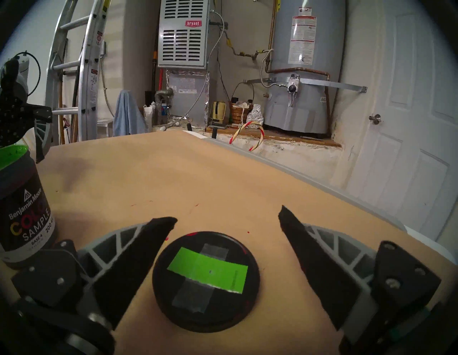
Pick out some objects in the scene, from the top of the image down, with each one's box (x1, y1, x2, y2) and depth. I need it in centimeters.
1. gray water heater: [264, 0, 346, 133], 114.1 cm
2. blue towel: [113, 90, 147, 136], 106.8 cm
3. brown wicker basket: [229, 102, 253, 124], 156.9 cm
4. black round lid: [152, 232, 260, 332], 10.5 cm

